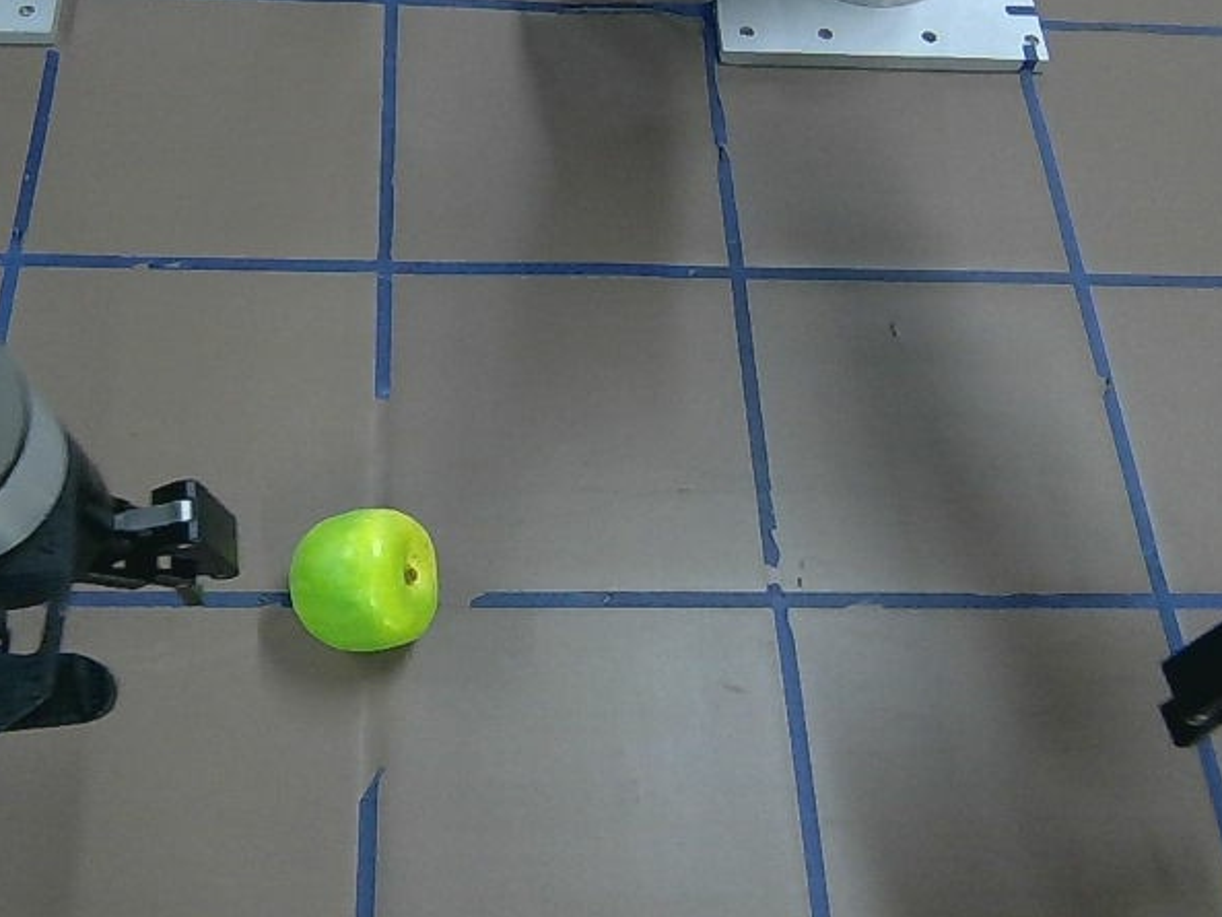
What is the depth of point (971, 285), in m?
0.99
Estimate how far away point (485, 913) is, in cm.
76.8
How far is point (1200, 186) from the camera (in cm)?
103.6
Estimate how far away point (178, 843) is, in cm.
77.6
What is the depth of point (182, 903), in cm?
76.3
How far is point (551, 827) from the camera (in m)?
0.80
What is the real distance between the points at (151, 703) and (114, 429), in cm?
18.3
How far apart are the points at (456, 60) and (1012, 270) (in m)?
0.43
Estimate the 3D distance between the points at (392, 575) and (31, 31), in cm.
52.8
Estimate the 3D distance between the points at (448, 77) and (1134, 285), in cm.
50.4
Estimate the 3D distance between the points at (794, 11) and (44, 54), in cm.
56.0
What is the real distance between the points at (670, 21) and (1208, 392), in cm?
46.2
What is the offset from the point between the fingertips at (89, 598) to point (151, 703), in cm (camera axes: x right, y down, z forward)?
-0.3, 8.0, 13.6
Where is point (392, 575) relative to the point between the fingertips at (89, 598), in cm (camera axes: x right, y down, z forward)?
13.5, 0.4, 11.1
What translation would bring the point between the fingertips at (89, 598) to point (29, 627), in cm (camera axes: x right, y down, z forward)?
-7.9, 4.0, 15.8
